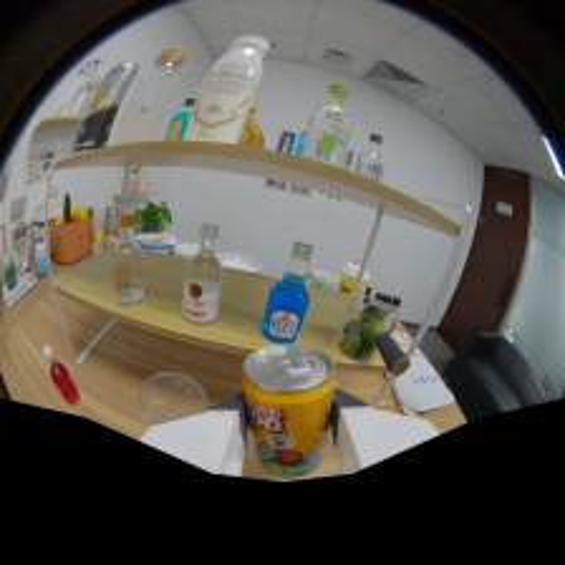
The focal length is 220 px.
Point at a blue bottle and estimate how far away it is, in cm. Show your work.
Pixel: (288, 298)
Edges: (272, 287), (308, 299)
Apparent span = √((308 - 272)² + (299 - 287)²) = 38 px
True span ≈ 3.5 cm
Distance from the camera = focal length · true span / apparent span = 220 · 3.5 / 38 = 20.3 cm
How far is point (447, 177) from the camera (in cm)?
173.4
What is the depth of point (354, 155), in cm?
170.6
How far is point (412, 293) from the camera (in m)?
2.29
